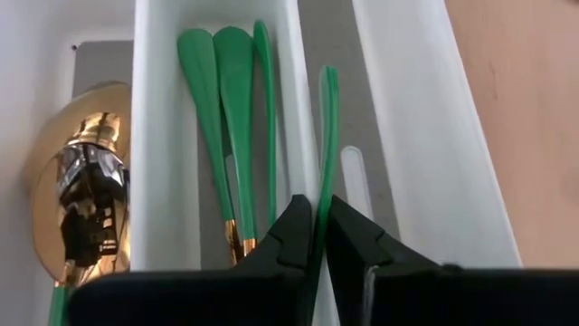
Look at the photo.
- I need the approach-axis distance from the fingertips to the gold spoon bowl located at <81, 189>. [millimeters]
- 9 millimeters
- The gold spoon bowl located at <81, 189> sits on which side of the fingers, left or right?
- left
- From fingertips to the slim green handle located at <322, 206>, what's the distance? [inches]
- 0.6 inches
